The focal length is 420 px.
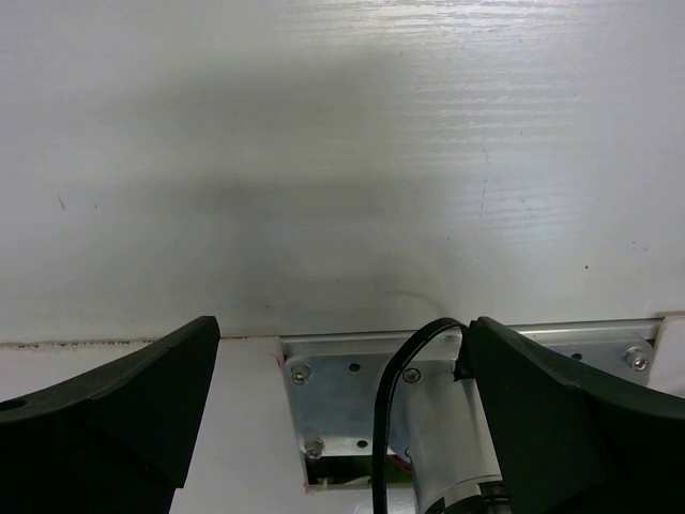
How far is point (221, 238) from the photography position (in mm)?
211

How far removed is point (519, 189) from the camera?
0.193m

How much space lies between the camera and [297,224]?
206 millimetres

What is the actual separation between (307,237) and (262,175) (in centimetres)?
3.7

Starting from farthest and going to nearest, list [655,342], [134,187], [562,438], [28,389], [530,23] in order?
[28,389]
[655,342]
[134,187]
[530,23]
[562,438]

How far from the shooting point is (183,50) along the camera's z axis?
0.173 metres

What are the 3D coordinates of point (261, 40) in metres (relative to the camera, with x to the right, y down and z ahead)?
(-0.036, -0.090, 0.170)

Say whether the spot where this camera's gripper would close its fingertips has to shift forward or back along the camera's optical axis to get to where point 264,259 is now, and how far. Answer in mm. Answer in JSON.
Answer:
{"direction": "forward", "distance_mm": 66}

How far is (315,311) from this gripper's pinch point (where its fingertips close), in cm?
8.1

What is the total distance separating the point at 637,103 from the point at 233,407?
0.259 meters

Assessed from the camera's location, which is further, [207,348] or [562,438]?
[207,348]

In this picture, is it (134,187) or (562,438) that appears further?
(134,187)

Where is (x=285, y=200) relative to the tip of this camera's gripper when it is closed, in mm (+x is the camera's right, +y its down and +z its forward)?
(-28, -51, 52)

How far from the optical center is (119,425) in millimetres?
85

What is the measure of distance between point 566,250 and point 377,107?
0.379 ft

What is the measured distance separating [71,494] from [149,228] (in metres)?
0.159

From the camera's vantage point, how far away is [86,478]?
7.5cm

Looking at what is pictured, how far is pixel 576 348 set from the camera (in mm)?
221

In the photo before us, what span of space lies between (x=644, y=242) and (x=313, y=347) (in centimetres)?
17.6

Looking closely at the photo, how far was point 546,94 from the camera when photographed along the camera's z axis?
17.5 cm

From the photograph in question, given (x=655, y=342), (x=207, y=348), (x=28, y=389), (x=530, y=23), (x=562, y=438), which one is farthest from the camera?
(x=28, y=389)

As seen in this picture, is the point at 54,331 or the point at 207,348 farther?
the point at 54,331

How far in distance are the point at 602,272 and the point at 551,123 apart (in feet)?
0.270

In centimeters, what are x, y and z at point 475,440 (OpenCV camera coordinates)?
(5.5, 7.8, 18.3)

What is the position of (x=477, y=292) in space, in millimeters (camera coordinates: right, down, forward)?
(66, 16, 219)

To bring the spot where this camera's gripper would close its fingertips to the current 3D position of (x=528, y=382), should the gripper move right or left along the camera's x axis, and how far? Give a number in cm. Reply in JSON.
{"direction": "right", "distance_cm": 4.5}

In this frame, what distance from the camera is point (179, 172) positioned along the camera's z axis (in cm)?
19.7
